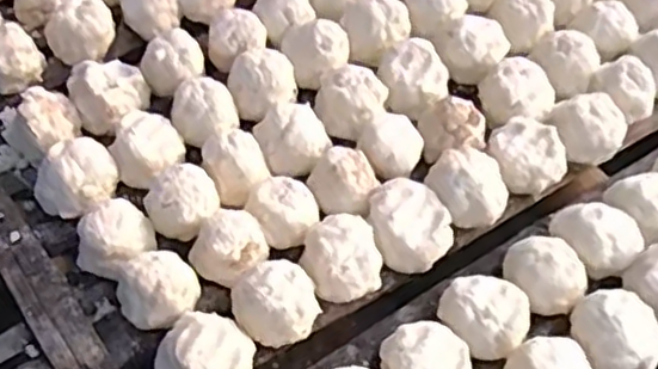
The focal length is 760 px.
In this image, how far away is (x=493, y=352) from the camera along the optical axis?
0.688 metres

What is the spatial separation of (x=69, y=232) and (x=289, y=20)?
1.087ft

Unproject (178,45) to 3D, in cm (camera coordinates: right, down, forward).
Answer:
(-15.7, -14.3, 78.8)

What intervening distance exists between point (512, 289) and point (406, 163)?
15.9 cm

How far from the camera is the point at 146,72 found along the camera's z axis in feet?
2.588

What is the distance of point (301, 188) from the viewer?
2.421 feet

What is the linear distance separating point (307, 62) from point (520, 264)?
300 millimetres

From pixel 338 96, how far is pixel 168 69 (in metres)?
0.176

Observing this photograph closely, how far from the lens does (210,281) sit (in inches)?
27.53

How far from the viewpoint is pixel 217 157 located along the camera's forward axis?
0.736m

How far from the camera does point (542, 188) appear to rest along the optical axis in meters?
0.809

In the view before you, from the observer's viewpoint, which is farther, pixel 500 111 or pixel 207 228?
pixel 500 111

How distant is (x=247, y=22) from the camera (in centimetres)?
82.2

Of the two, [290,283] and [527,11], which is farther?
[527,11]

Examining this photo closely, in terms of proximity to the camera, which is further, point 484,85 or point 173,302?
point 484,85

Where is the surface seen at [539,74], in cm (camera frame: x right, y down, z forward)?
(21.6, -11.4, 85.6)

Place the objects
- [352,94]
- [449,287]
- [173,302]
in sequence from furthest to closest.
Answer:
1. [352,94]
2. [449,287]
3. [173,302]

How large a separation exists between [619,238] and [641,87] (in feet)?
0.651

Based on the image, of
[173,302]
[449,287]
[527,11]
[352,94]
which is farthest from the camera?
[527,11]

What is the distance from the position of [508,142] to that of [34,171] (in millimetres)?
476

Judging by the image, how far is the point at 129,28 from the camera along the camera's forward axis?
0.853 meters

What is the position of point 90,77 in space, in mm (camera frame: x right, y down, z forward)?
(-239, -108, 747)

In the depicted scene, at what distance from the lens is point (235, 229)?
69.1cm
